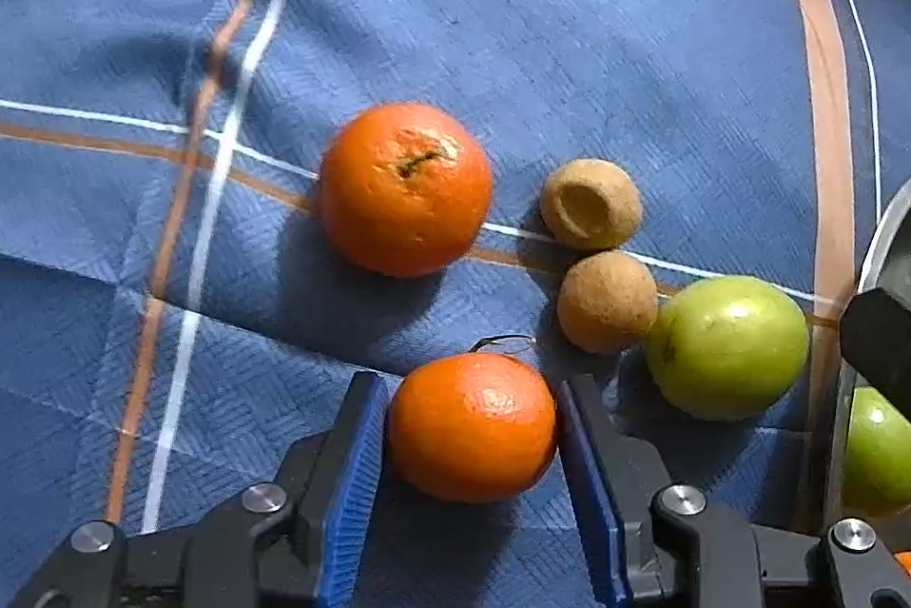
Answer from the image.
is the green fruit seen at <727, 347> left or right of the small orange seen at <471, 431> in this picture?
right
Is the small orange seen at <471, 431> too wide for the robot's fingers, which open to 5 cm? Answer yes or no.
no
